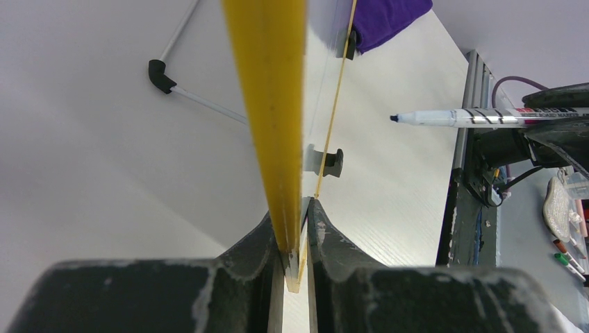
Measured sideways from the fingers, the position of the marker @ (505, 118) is 4.2 inches to the right.
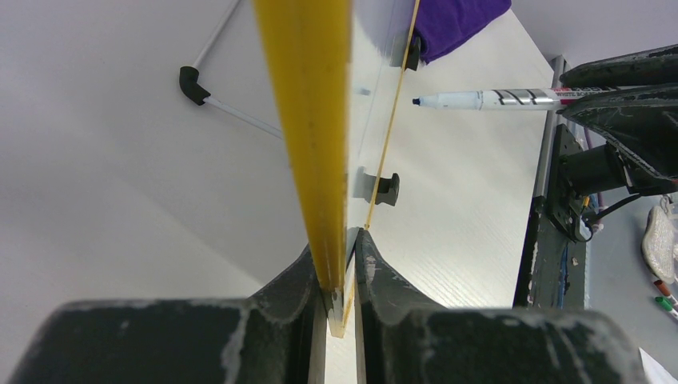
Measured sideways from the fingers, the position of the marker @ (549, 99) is 3.8 inches to the right.
